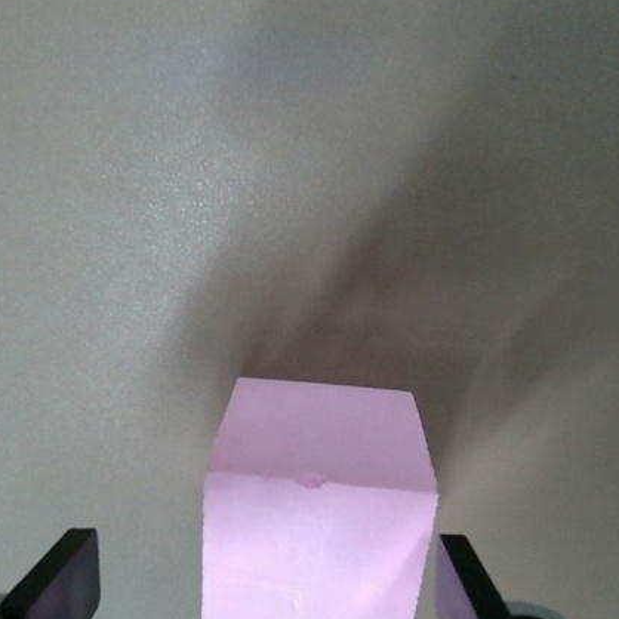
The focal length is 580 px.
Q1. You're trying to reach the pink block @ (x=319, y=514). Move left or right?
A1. right

